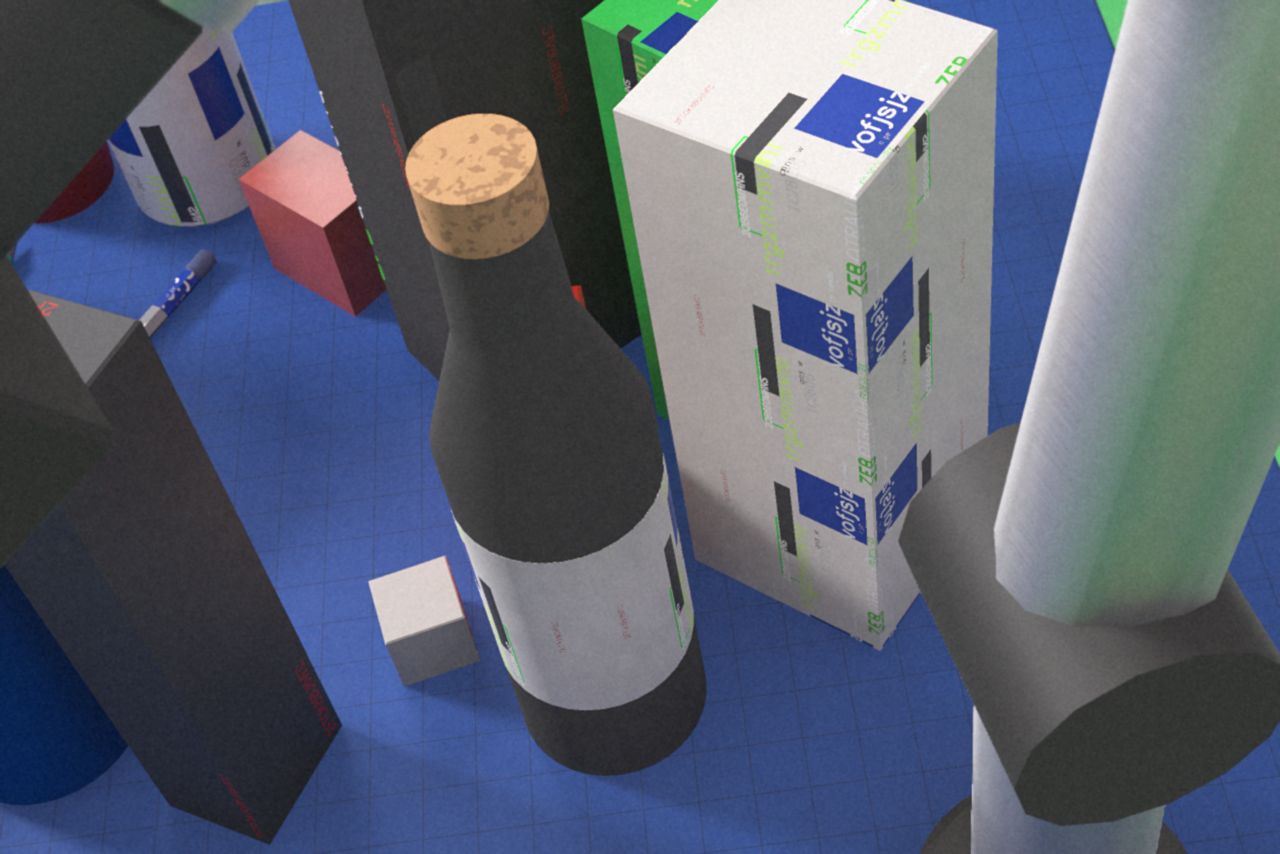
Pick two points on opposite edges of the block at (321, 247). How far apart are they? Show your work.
Physical size ≈ 6.9 cm
Edges: (281, 145), (348, 312)
Size in pixels = √((348 − 281)² + (312 − 145)²) = 180 px
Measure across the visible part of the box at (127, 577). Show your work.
Physical size ≈ 5.8 cm
Edges: (43, 620), (240, 522)
Size in pixels = √((240 − 43)² + (620 − 522)²) = 220 px
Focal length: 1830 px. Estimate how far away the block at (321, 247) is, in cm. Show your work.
Distance from the camera = focal length × physical size / size in pixels = 1830 × 6.9 / 180 = 70.2 cm
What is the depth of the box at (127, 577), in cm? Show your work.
Distance from the camera = focal length × physical size / size in pixels = 1830 × 5.8 / 220 = 48.2 cm
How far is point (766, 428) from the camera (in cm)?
53.2
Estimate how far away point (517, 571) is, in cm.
48.9
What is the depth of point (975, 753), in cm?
43.2
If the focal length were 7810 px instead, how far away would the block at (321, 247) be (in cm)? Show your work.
Distance from the camera = focal length × physical size / size in pixels = 7810 × 6.9 / 180 = 299.4 cm
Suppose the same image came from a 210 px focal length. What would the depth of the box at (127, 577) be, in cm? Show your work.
Distance from the camera = focal length × physical size / size in pixels = 210 × 5.8 / 220 = 5.5 cm
